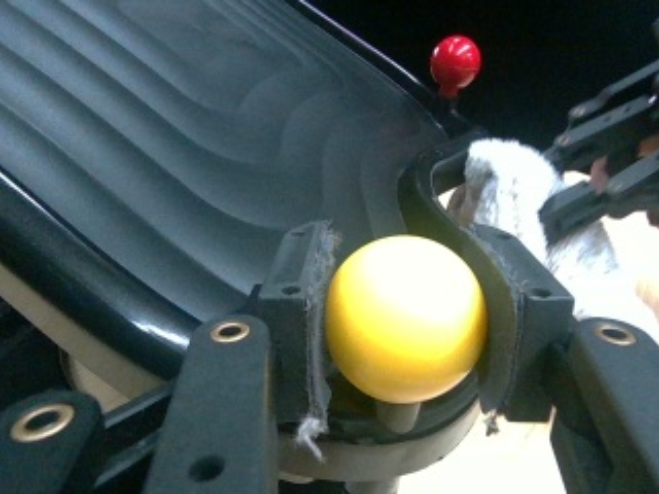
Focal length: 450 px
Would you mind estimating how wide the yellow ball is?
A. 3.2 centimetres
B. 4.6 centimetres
A
